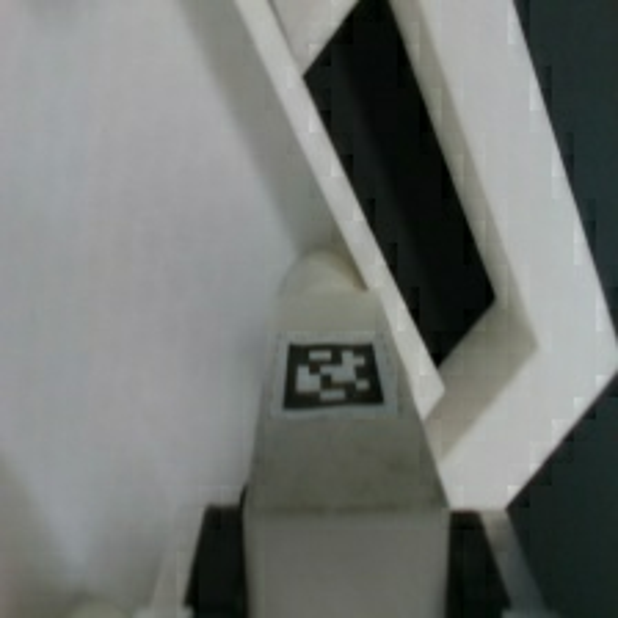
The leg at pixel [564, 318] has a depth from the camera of 13cm.
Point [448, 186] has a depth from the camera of 15cm.
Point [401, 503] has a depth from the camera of 6cm.
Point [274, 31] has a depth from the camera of 11cm.
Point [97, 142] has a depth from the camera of 14cm.
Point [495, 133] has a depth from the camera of 12cm.
